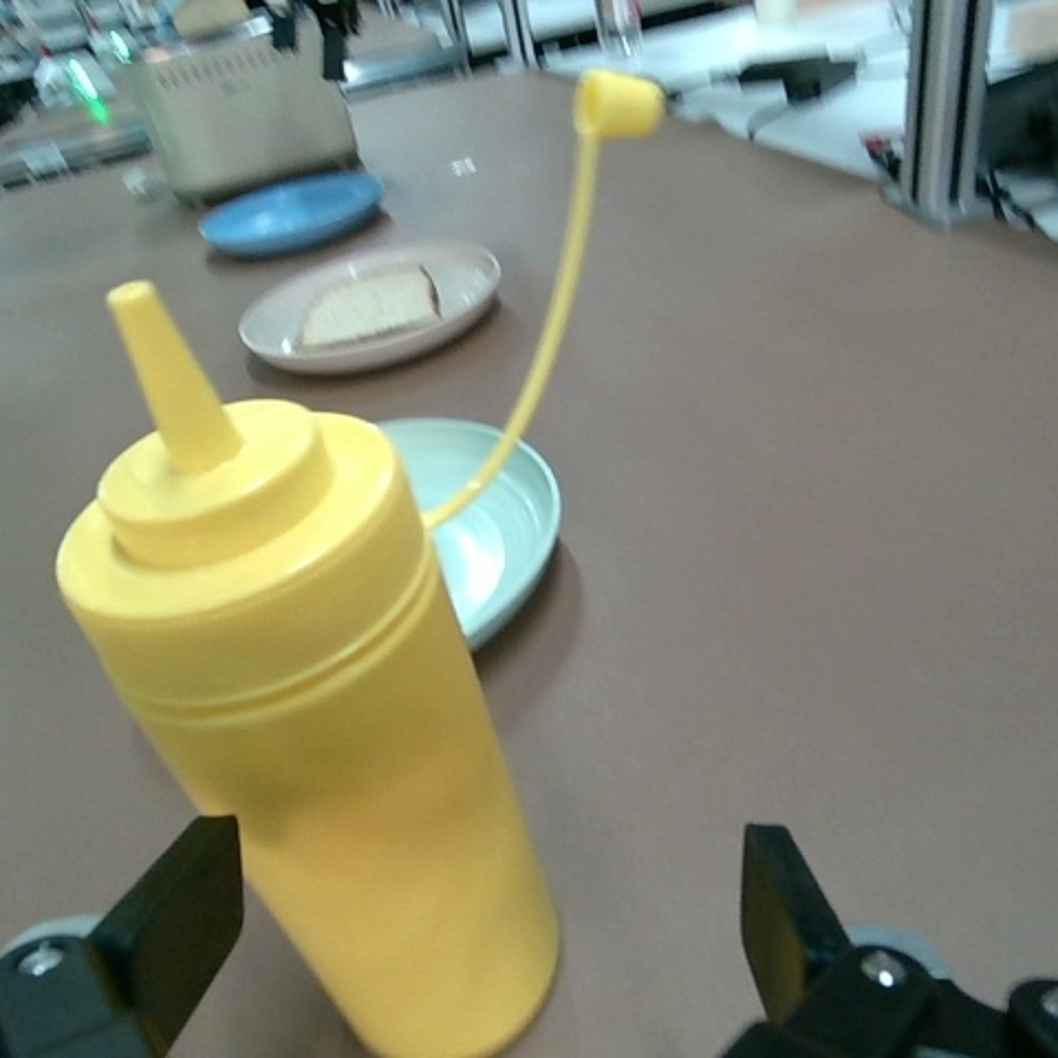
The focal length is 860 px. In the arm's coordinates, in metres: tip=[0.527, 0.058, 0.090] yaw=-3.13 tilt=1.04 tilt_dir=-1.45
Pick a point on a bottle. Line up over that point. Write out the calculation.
Bottle: at (250, 574)
Spot straight below the gripper: (584, 1046)
Offset right in the picture ≈ -0.019 m
Offset up in the picture ≈ 0.000 m
Picture right, in the arm's axes = (cos(yaw), sin(yaw)) = (cos(-3.13), sin(-3.13)) = (-1.000, -0.012)
Picture up, in the arm's axes = (-sin(yaw), cos(yaw)) = (0.012, -1.000)
Move = offset right · picture right + offset up · picture up = -0.019 · (-1.000, -0.012) + 0.000 · (0.012, -1.000) = (0.019, 0.000) m
New position = tip + move = (0.527, 0.058) + (0.019, 0.000) = (0.546, 0.058) m
Length of the move = √(0.019² + 0.000²) = 0.019 m
Lined up to begin with (within 0.02 m)? 0.019 < 0.02, so yes
